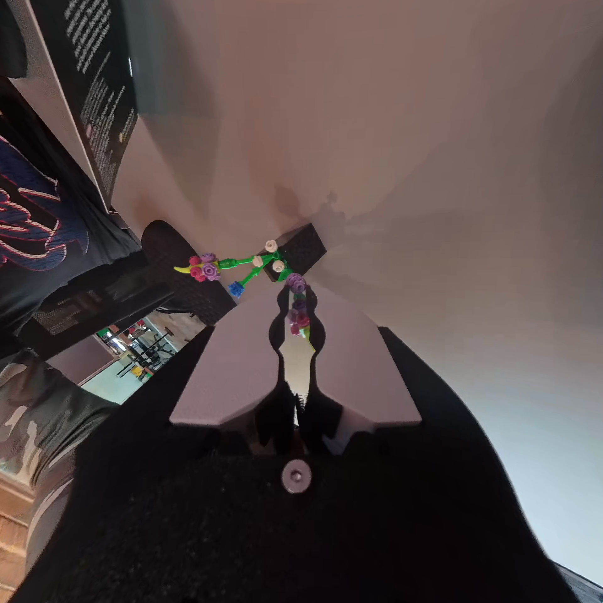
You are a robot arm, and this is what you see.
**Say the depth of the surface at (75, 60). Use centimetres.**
11.2 centimeters

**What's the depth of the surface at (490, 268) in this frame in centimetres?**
12.8 centimeters

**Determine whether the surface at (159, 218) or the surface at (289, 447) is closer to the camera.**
the surface at (289, 447)

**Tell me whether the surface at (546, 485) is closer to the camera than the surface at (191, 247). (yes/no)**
yes

